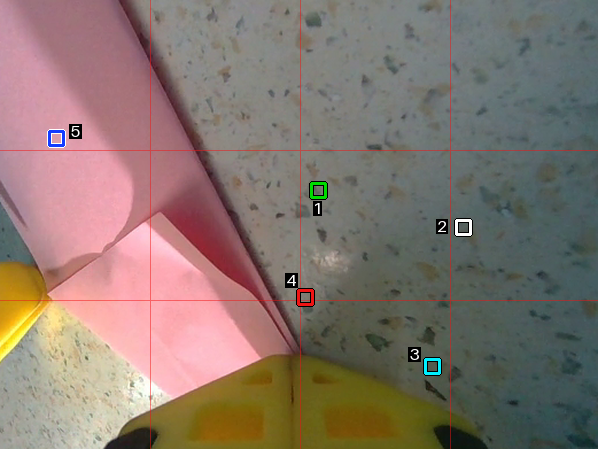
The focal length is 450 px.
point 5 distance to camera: 0.12m
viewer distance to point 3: 0.08m
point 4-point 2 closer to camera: point 2
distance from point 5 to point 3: 0.11m
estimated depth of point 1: 0.08m
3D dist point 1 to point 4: 0.02m
